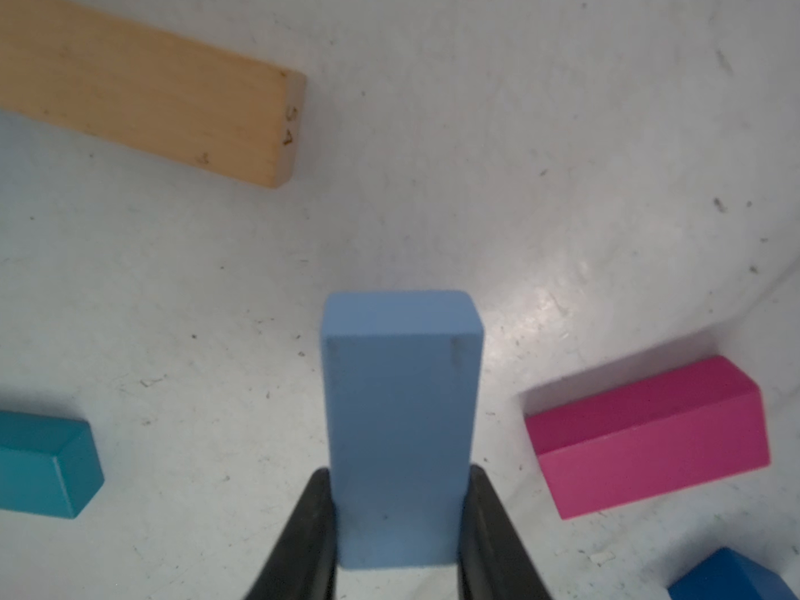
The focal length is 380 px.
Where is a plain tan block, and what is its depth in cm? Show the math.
Pixel: (39, 56)
Edge pixels: (89, 134), (125, 19)
Size in the image = sqrt((125 - 89)^2 + (134 - 19)^2) = 121 px
Real size ≈ 2.5 cm
Distance from the camera = focal length * real size / size in the image = 380 * 2.5 / 121 = 7.9 cm
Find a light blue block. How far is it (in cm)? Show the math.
Pixel: (399, 340)
Edge pixels: (328, 431), (473, 428)
Size in the image = sqrt((473 - 328)^2 + (431 - 428)^2) = 145 px
Real size ≈ 2.8 cm
Distance from the camera = focal length * real size / size in the image = 380 * 2.8 / 145 = 7.3 cm
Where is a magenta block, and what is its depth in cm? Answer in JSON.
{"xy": [669, 433], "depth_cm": 10.6}
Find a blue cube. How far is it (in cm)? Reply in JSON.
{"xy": [729, 585], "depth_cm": 13.4}
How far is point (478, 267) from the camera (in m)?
0.11
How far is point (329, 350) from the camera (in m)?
0.07
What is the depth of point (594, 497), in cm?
11.7
